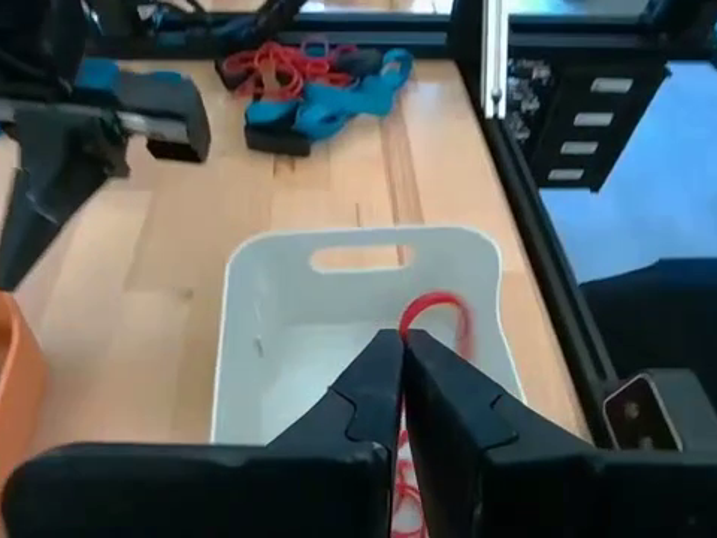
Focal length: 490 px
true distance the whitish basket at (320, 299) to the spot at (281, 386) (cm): 5.5
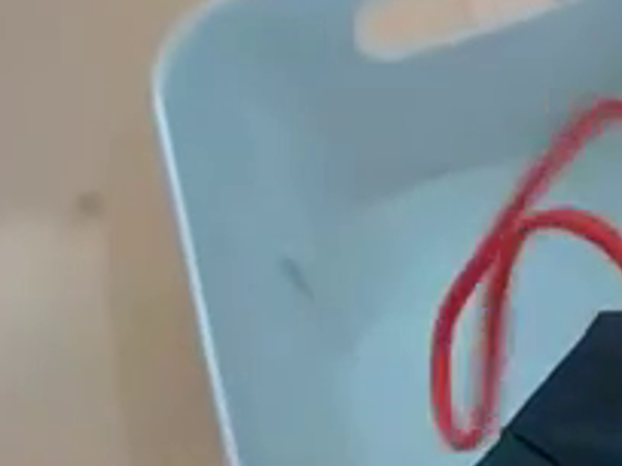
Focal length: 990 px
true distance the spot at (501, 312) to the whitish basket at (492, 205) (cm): 3.2
